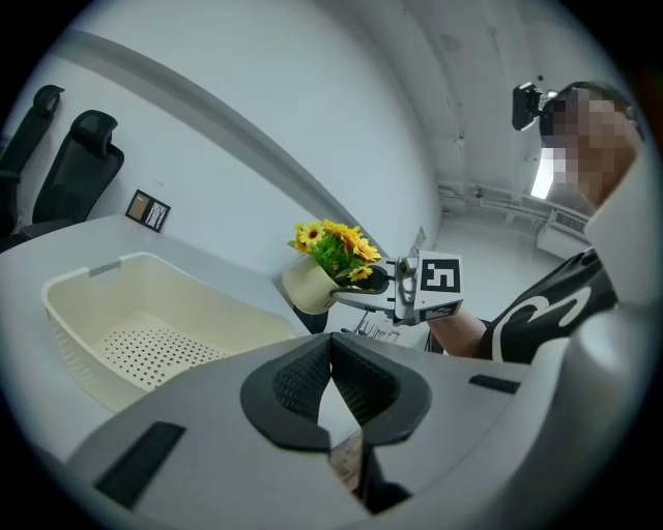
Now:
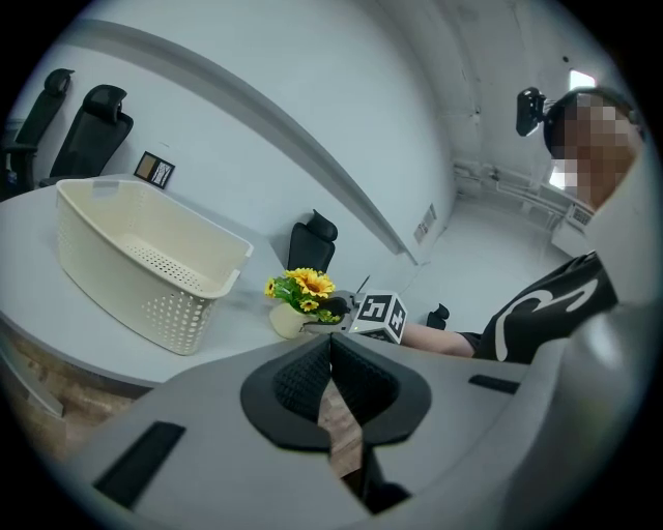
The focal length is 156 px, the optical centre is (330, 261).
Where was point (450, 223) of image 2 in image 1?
[438, 241]
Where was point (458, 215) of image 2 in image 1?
[445, 233]
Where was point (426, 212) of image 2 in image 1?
[416, 235]
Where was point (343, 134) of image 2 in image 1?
[341, 170]
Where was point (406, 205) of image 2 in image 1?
[399, 231]
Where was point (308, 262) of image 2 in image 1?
hidden
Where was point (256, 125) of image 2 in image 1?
[255, 162]
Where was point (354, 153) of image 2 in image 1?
[351, 188]
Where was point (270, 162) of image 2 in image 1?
[270, 200]
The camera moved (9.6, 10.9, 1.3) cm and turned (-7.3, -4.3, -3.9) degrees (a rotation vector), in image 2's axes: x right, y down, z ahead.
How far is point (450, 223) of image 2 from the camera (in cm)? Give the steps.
Match in image 1: (438, 241)
Lens distortion: too large to triangulate
Depth by eye: about 205.2 cm
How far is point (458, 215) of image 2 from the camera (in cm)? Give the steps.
Match in image 1: (445, 233)
Lens distortion: too large to triangulate
Depth by eye: about 198.2 cm
